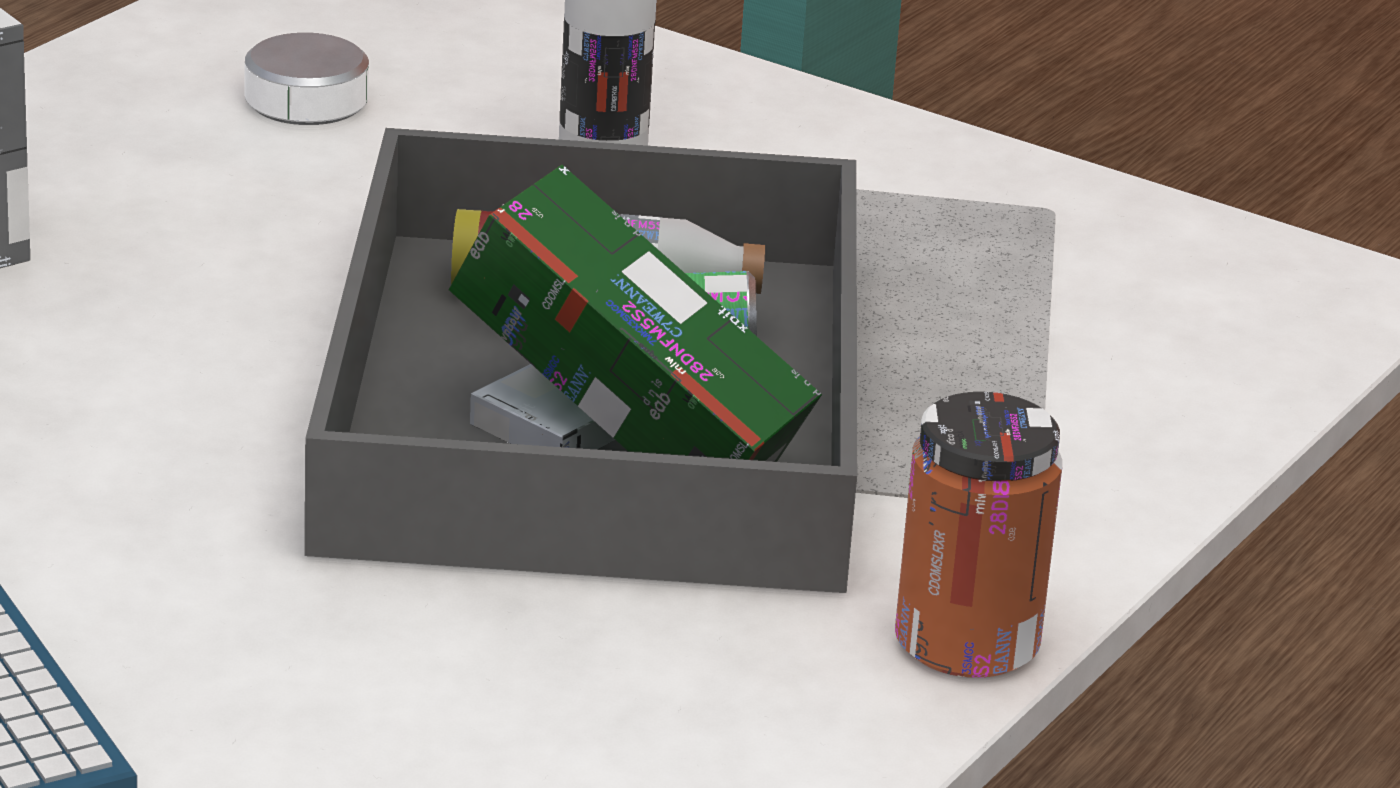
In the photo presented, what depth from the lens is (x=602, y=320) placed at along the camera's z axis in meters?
2.095

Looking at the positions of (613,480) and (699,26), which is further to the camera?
(699,26)

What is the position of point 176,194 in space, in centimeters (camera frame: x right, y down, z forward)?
(-34.3, -13.1, 245.6)

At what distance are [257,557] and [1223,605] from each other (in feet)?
4.902

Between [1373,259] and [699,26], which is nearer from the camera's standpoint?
[1373,259]

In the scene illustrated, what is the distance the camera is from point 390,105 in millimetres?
2596

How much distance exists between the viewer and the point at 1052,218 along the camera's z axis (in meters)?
2.497

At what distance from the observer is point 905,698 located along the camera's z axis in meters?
1.985

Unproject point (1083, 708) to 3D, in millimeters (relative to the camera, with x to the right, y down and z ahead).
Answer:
(329, 270, 3218)

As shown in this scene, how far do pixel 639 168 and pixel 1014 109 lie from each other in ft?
6.440

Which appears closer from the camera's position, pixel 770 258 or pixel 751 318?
pixel 751 318

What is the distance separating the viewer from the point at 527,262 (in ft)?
6.915

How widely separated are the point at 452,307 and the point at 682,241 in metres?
0.161

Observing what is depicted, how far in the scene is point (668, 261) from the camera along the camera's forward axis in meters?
2.141

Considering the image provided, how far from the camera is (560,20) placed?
274.2 cm

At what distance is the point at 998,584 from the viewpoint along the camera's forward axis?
197.2cm

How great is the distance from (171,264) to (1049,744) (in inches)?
42.66
